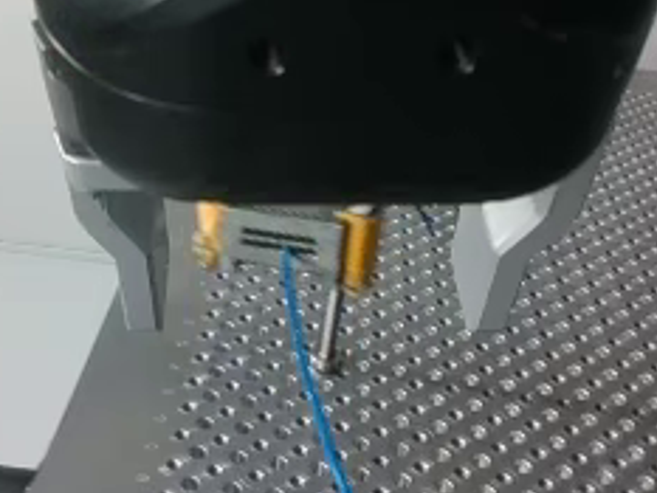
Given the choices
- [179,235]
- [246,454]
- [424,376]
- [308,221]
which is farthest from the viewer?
[179,235]

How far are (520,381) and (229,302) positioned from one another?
176 mm

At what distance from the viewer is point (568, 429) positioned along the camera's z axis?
18.54 inches

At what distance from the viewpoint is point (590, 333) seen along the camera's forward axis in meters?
0.540

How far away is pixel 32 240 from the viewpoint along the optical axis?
5.432 feet

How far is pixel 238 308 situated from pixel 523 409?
173 mm

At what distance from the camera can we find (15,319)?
152.2 cm

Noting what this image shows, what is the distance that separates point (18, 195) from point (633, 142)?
1184 millimetres

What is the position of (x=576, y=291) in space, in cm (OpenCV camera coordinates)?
(16.1, 3.0, 57.8)

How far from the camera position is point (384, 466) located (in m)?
0.430

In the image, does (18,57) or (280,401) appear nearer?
(280,401)

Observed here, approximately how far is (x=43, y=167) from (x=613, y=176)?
1.136 meters

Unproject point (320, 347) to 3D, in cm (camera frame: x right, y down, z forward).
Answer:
(-0.5, 5.7, 48.3)

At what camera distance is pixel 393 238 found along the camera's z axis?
1.997 ft

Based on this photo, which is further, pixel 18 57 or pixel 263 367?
pixel 18 57

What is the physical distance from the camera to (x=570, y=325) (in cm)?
54.6

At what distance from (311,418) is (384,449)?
0.041 metres

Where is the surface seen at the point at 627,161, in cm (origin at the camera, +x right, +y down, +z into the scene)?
(24.8, -7.1, 74.9)

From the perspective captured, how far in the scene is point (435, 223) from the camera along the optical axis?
62.8 centimetres

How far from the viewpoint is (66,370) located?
1427mm

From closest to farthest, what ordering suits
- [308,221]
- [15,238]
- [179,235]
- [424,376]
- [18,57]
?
[308,221] < [424,376] < [179,235] < [18,57] < [15,238]

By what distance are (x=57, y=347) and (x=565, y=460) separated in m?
1.187

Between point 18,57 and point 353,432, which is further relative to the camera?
point 18,57
